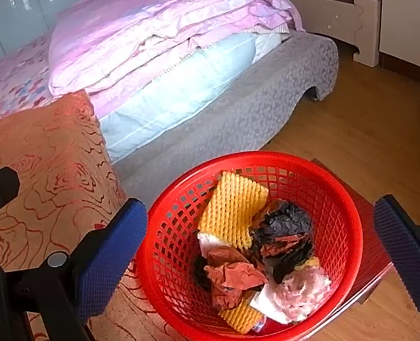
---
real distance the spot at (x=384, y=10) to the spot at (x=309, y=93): 57.9 cm.
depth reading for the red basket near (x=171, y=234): 30.8 cm.
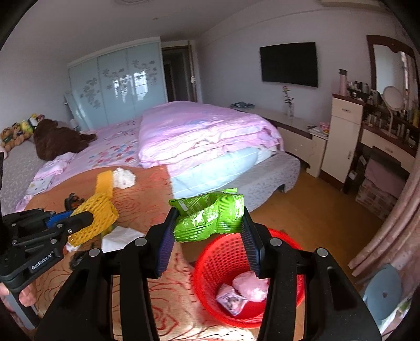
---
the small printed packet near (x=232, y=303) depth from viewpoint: 28.4 cm.
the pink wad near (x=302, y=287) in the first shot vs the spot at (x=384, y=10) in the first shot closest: The pink wad near (x=302, y=287) in the first shot.
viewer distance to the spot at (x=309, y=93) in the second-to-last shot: 111.3 cm.
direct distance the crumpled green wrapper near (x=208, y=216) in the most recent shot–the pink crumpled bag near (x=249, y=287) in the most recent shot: 32.6 cm.
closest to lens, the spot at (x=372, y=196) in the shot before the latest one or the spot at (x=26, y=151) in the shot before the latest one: The spot at (x=26, y=151) in the shot before the latest one.
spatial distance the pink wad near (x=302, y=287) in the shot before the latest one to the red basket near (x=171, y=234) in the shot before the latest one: 14.7 cm.
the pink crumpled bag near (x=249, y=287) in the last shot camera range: 29.6 cm.
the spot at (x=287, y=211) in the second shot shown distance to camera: 101.1 cm.
